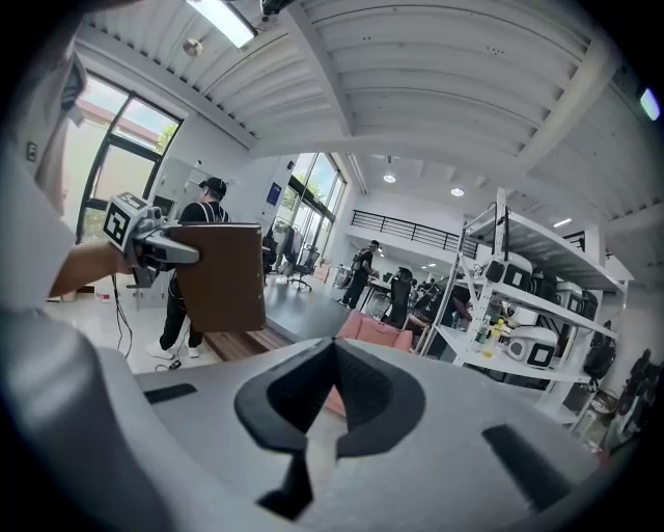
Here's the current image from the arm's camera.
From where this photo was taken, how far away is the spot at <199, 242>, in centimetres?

21.7 centimetres

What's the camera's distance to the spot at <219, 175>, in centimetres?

201.4 centimetres

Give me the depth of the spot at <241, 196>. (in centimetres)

253.6 centimetres

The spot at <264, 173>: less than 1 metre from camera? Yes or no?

no

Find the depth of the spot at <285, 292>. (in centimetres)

334.8 centimetres

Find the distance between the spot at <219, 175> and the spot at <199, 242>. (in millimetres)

2789 millimetres

